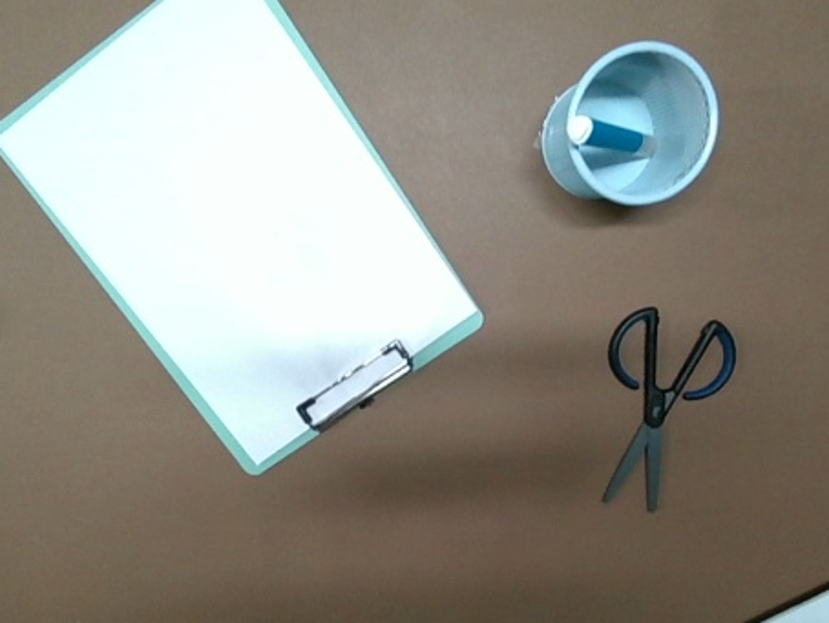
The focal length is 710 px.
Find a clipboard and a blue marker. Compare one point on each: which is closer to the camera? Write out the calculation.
Clipboard: pixel (198, 159), depth ~ 50.3 cm
Blue marker: pixel (587, 132), depth ~ 41.0 cm
Comparison: 41.0 < 50.3
Closer to the camera: blue marker
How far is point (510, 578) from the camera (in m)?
0.588
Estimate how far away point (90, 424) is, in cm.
55.0
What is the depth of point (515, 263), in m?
0.527
